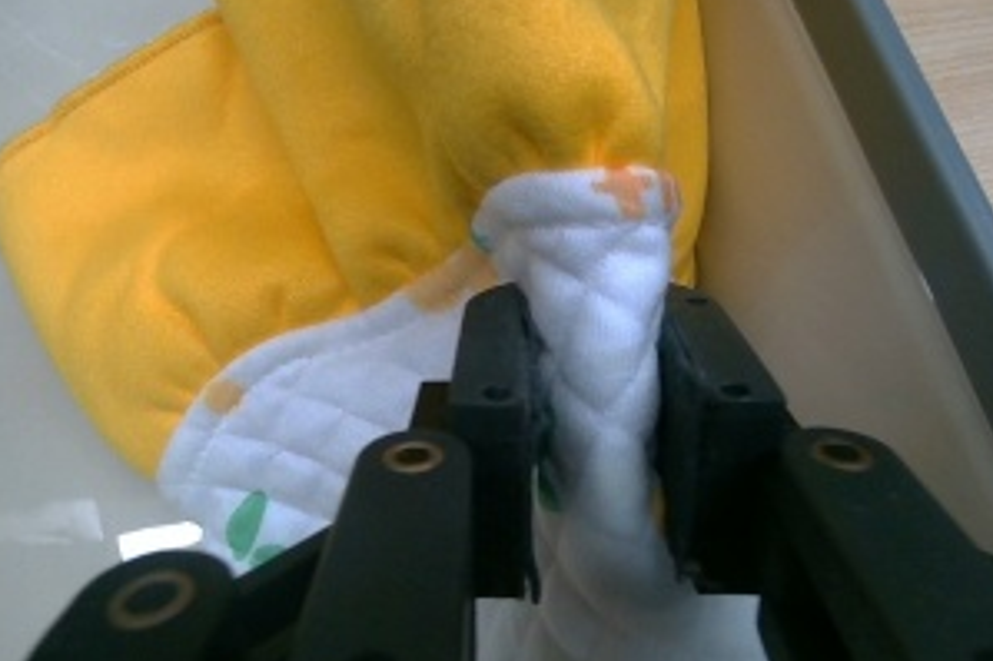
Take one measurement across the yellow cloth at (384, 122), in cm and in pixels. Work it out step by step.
Actual size: about 14.5 cm
Edges: (6, 258), (694, 12)
Size in the image = sqrt((694 - 6)^2 + (258 - 12)^2) = 731 px
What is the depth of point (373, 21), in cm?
9.3
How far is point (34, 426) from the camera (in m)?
0.160
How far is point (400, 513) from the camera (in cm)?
6.1
